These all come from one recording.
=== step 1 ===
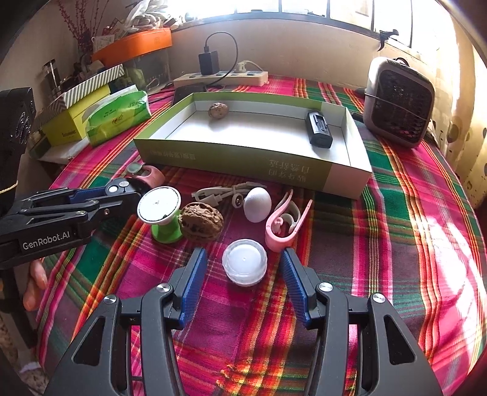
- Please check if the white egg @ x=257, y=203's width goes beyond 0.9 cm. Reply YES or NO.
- YES
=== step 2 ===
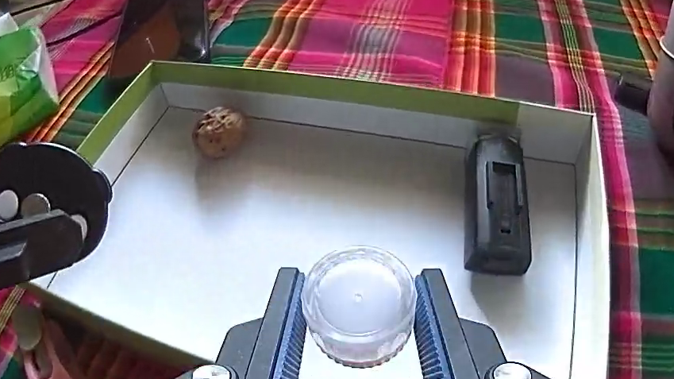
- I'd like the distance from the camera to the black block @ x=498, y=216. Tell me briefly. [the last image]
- About 19.4 cm from the camera.
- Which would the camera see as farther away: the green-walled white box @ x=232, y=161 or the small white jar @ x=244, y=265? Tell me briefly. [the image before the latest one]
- The green-walled white box is the more distant one.
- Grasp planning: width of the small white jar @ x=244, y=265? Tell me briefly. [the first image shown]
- About 2.7 cm, judging by the image.
